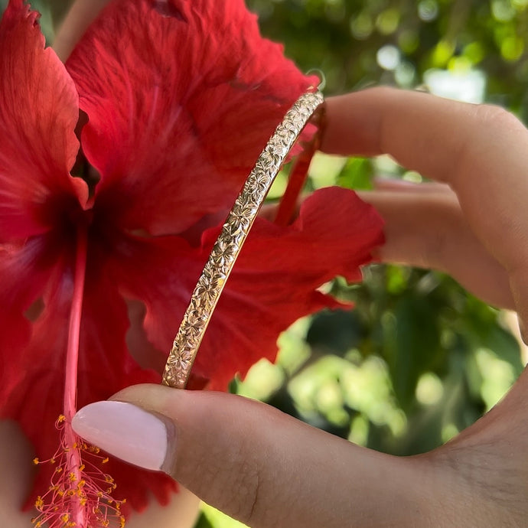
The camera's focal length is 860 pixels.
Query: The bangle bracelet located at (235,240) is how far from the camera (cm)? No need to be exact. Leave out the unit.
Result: 15
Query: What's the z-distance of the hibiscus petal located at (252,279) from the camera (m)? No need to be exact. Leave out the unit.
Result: 0.18
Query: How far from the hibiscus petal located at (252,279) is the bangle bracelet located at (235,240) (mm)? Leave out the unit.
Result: 28
